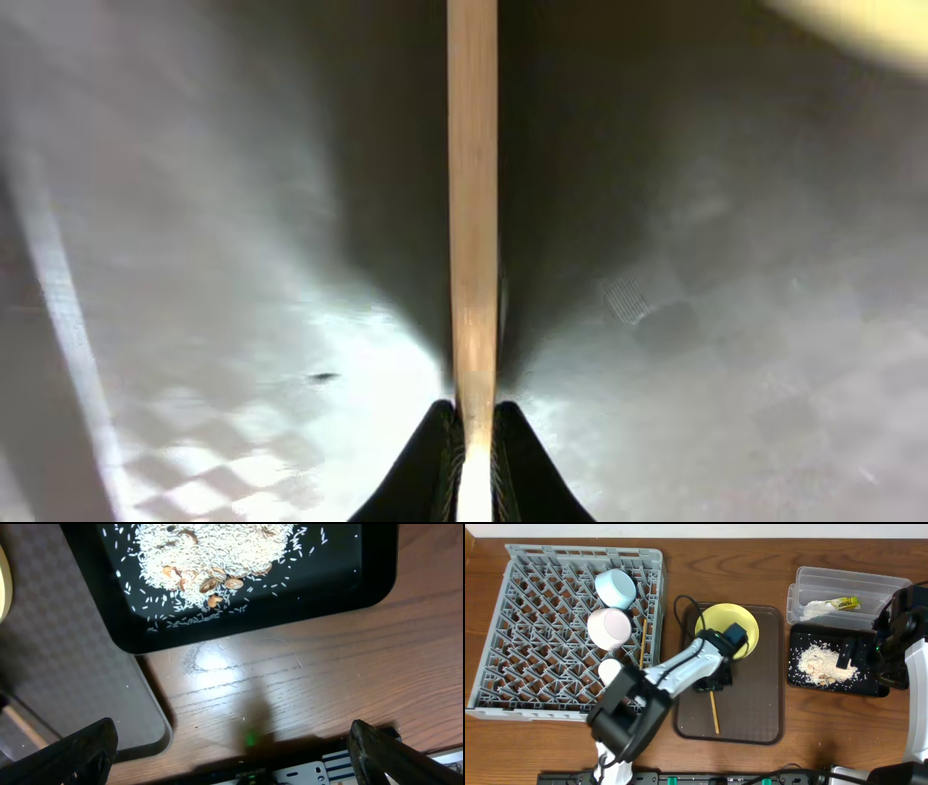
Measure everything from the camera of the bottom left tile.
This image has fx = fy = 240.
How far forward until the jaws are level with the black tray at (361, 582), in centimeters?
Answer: Something like 17.6 cm.
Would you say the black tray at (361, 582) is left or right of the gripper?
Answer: The black tray at (361, 582)? right.
